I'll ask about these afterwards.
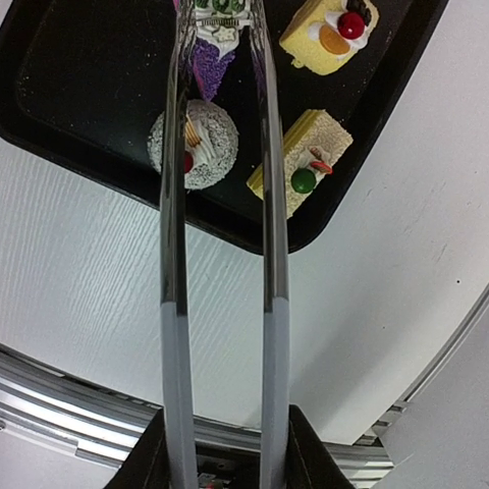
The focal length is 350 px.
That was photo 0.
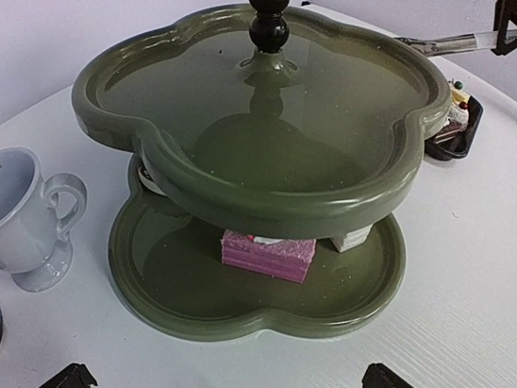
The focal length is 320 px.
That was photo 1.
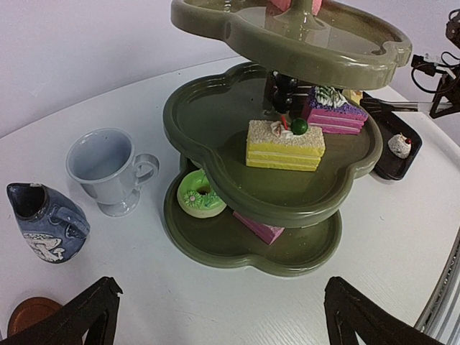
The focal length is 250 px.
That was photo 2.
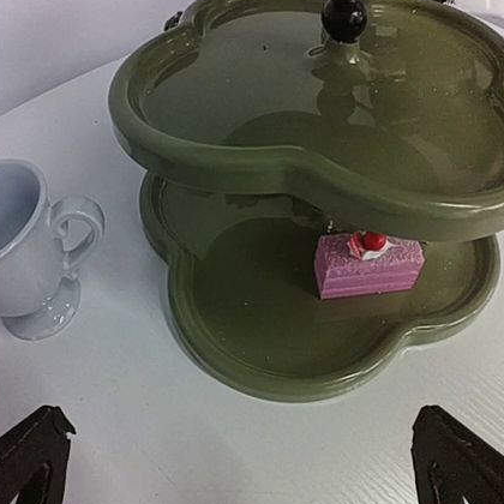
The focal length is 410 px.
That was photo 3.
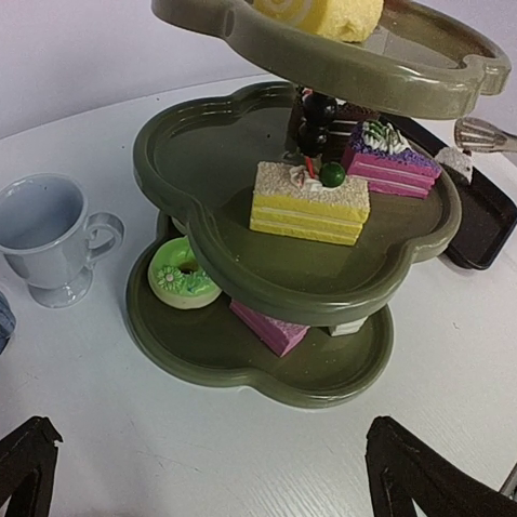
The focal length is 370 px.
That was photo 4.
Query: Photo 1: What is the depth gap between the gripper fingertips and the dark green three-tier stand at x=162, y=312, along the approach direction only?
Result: Around 110 millimeters forward.
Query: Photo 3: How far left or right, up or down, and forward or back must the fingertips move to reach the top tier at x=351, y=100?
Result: 52 millimeters right, 62 millimeters up and 132 millimeters forward to get there.
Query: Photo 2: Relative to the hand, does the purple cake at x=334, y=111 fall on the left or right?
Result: Should be right.
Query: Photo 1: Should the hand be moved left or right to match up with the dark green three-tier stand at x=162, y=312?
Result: Left!
